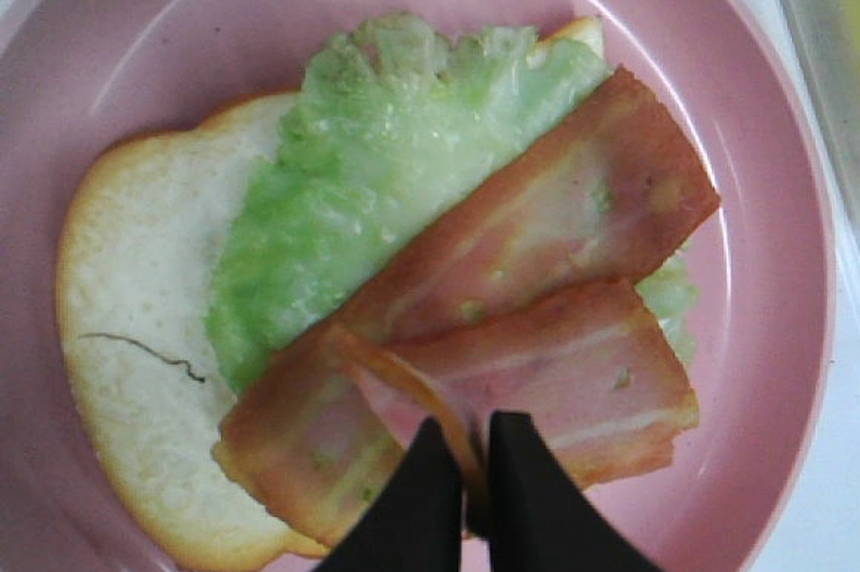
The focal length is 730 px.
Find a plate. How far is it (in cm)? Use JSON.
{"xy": [123, 43], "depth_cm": 14.8}
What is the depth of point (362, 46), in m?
0.15
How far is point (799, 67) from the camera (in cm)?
22.7
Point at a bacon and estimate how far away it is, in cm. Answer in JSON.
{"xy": [604, 196], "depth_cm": 17.2}
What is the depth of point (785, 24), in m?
0.22
